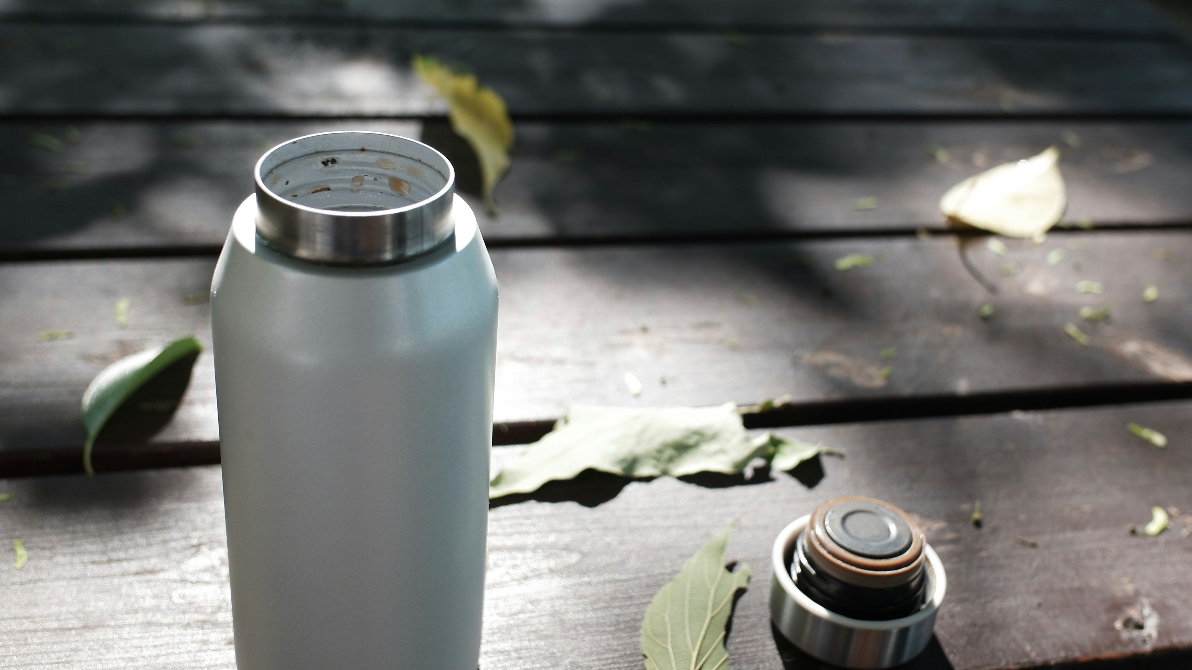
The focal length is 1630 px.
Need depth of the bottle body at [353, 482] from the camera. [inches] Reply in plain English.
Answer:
The distance between the lens and the bottle body at [353, 482] is 14.8 inches.
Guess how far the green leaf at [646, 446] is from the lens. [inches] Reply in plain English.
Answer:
From where the picture was taken, the green leaf at [646, 446] is about 20.2 inches away.
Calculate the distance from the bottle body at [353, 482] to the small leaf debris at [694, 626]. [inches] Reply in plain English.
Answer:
The straight-line distance between the bottle body at [353, 482] and the small leaf debris at [694, 626] is 4.8 inches.
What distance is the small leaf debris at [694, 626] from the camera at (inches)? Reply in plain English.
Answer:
From where the picture was taken, the small leaf debris at [694, 626] is about 17.8 inches away.
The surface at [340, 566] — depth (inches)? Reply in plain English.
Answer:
The camera is separated from the surface at [340, 566] by 15.1 inches.
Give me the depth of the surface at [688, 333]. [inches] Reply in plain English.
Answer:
In camera coordinates, the surface at [688, 333] has a depth of 22.8 inches.
